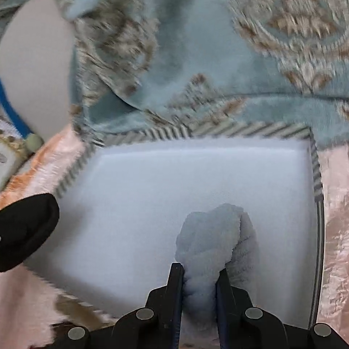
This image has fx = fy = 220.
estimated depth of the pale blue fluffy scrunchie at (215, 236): 4.2 inches
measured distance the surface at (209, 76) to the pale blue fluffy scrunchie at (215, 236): 11.4 inches
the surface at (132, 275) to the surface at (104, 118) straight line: 13.0 inches
